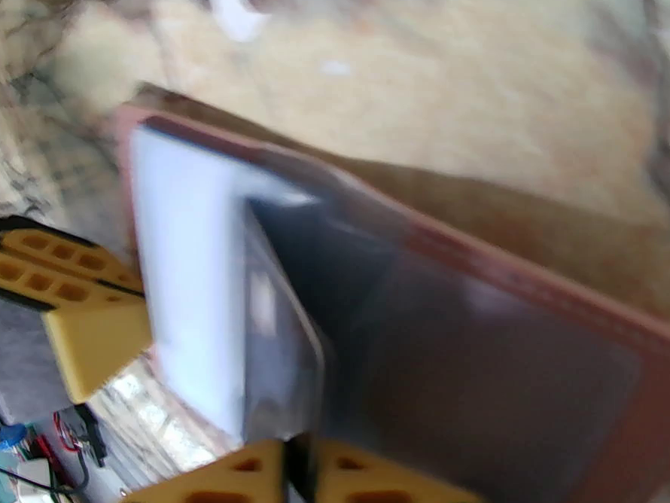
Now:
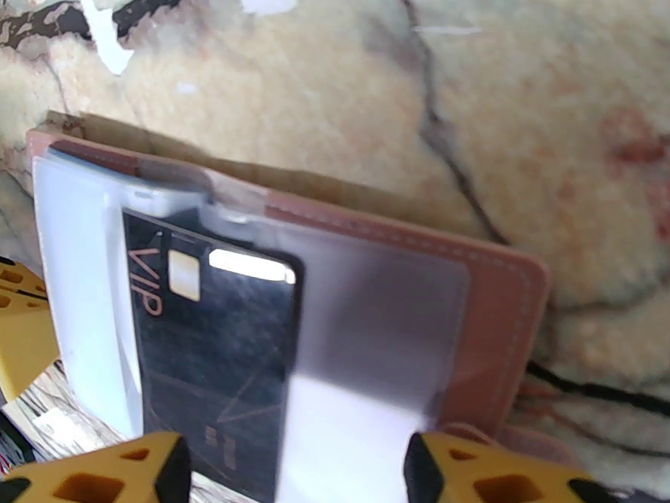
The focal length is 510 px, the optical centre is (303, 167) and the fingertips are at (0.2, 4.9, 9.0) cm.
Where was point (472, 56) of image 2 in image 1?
out of view
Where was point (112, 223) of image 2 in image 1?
[223, 215]
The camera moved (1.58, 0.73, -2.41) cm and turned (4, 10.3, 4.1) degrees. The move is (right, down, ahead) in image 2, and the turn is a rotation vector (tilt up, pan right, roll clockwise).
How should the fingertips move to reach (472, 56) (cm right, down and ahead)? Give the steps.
In image 1: out of view, so can't triangulate
Depth by eye ≈ 8.2 cm
Right of the camera ≈ 2.9 cm
Down from the camera ≈ -1.9 cm
From the fingertips = (right, down, depth) - fingertips = (2.9, -1.9, 8.2) - (0.2, 4.9, 9.0) = (2.7, -6.8, -0.8) cm
Would the fingertips close on that exact spot? no
